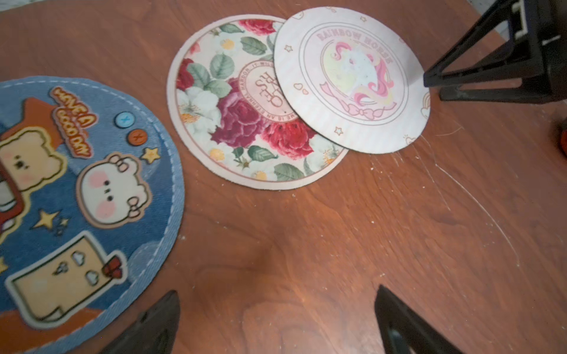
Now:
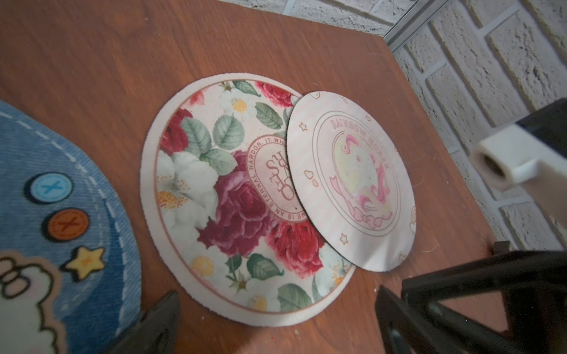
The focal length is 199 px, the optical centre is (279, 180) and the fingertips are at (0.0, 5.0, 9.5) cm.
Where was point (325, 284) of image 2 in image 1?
[317, 163]
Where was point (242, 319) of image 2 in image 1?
[249, 184]
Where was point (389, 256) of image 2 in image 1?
[392, 140]
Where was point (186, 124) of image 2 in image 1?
[190, 68]
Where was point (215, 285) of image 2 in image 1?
[227, 165]
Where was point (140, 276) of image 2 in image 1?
[179, 161]
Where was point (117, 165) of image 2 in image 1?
[154, 103]
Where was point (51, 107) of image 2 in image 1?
[114, 78]
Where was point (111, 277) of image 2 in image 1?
[164, 162]
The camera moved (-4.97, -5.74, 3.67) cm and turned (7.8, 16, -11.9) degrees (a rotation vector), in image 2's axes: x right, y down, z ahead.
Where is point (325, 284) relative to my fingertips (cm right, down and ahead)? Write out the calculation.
In image 1: (317, 163)
Lens distortion: small, but non-square pixels can throw off triangulation
Estimated depth ≈ 14.3 cm
Right of the camera ≈ 3.3 cm
Down from the camera ≈ 7.0 cm
From the fingertips = (right, down, depth) - fingertips = (3.3, 7.0, 14.3) - (0.0, 5.0, 9.5) = (3.3, 2.0, 4.8) cm
If I closed now, would that point be between the fingertips? no
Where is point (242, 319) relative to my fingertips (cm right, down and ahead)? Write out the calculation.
In image 1: (249, 184)
Lens distortion: small
Corrected for the turn = (249, 184) rotated by (-7.8, -16, 11.9) degrees = (184, 200)
Shift in y = 200 - 319 = -119 px
Pixels from centre = 200 - 180 = 20 px
Depth = (focal length · move down - pixels from centre · move ahead) / shift = (199 · (-5.74) - 20 · 3.67) / (-119) = (-1142.26 - 73.4) / (-119) = -1215.66 / (-119) = 10.2 cm
Right of the camera ≈ -1.9 cm
Down from the camera ≈ 6.6 cm
From the fingertips = (right, down, depth) - fingertips = (-1.9, 6.6, 10.2) - (0.0, 5.0, 9.5) = (-1.9, 1.6, 0.7) cm
If I closed now, would that point be between the fingertips? maybe
